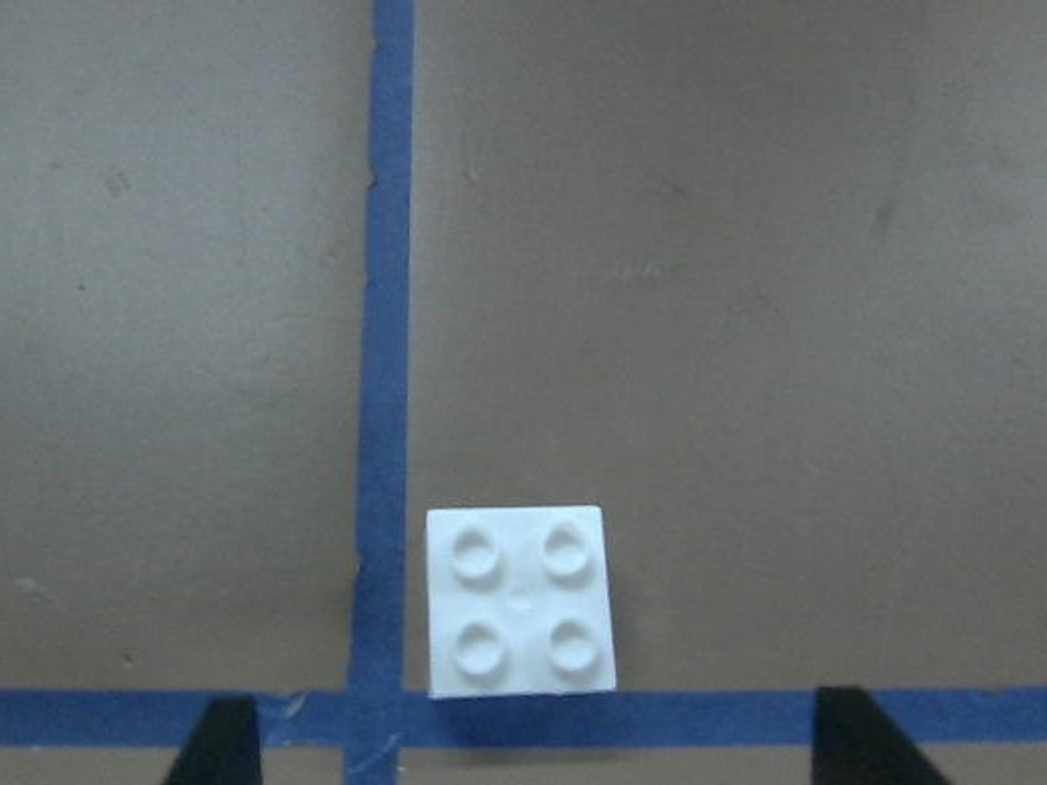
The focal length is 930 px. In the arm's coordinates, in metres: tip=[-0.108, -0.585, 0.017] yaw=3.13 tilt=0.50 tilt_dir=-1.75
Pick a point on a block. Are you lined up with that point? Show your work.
Block: at (518, 574)
Where the gripper would land: (518, 720)
Offset right in the image ≈ -0.001 m
Offset up in the image ≈ 0.024 m
Image right, in the arm's axes = (cos(yaw), sin(yaw)) = (cos(3.13), sin(3.13)) = (-1.000, 0.012)
Image up, in the arm's axes = (-sin(yaw), cos(yaw)) = (-0.012, -1.000)
Move = offset right × image right + offset up × image up = -0.001 × (-1.000, 0.012) + 0.024 × (-0.012, -1.000) = (0.001, -0.024) m
New position = tip + move = (-0.108, -0.585) + (0.001, -0.024) = (-0.107, -0.609) m
Distance to move = √(0.001² + (-0.024)²) = 0.024 m
Lined up (within 0.02 m)? 0.024 ≥ 0.02, so no
